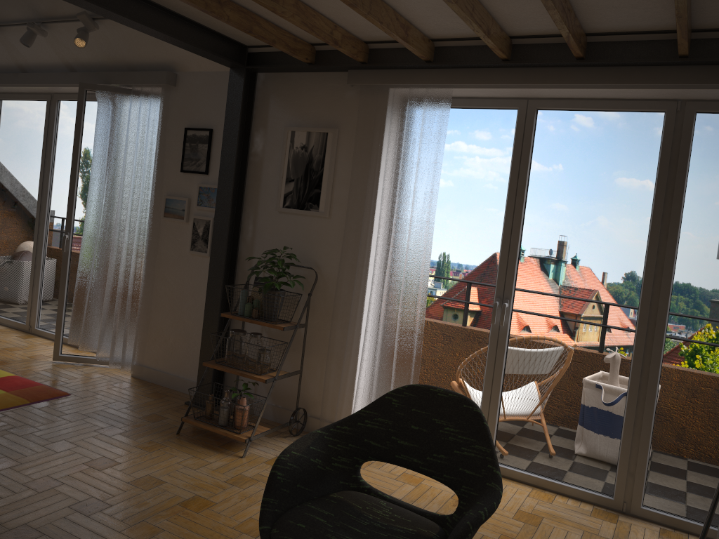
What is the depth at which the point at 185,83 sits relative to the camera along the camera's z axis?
4.67 metres

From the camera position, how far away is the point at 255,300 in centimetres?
399

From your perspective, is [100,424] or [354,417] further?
[100,424]

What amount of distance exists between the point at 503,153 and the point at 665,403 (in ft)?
5.42

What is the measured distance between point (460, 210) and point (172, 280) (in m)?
2.26

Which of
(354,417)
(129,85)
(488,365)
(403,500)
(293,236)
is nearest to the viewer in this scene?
(354,417)

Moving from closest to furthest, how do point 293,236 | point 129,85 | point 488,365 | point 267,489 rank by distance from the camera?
1. point 267,489
2. point 488,365
3. point 293,236
4. point 129,85

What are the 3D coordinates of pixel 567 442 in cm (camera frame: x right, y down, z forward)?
(119, 114, 354)

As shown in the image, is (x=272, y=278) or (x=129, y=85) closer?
(x=272, y=278)

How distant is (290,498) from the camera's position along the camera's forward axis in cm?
211

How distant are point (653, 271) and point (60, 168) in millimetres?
5018

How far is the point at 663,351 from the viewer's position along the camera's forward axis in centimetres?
332

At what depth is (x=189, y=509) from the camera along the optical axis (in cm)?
289

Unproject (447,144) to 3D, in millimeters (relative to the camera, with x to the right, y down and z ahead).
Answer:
(555, -619, 3921)

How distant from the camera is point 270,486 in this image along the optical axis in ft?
6.83

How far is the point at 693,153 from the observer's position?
3.27 metres

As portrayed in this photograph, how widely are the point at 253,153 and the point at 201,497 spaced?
2293 mm

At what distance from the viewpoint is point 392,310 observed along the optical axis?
3.77 metres

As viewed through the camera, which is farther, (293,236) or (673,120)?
(293,236)

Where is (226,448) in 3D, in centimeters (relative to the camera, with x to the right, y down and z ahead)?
(-78, 121, 365)

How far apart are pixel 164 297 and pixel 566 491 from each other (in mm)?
3083

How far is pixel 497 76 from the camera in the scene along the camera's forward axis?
3.45m

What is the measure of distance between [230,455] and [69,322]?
7.36 feet
